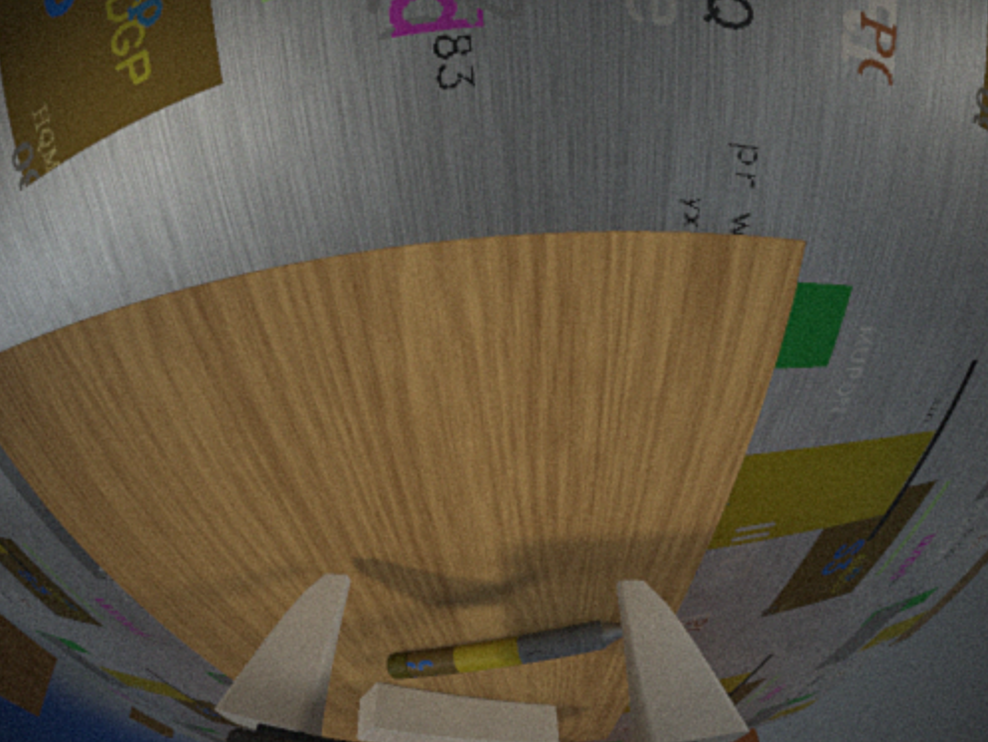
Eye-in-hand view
Measured along the approach axis, the fingertips are short of the spot at pixel x=263, y=170 by 0.7 centimetres.
Measured along the approach axis, the fingertips are short of the spot at pixel x=883, y=205 by 1.5 centimetres.
Measured along the approach axis, the fingertips are short of the spot at pixel x=529, y=128 by 1.0 centimetres.
The distance from the fingertips to the pen is 5.3 centimetres.
